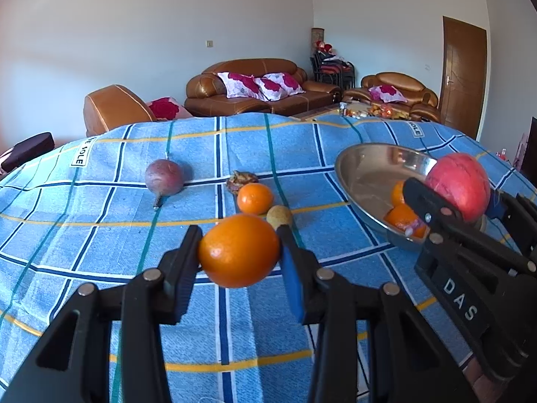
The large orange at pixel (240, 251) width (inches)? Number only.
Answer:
1.5
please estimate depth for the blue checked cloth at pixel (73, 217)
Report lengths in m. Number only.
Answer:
0.250
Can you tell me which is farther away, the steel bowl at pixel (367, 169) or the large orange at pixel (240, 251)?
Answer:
steel bowl
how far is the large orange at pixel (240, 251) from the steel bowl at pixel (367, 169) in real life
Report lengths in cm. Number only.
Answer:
29.2
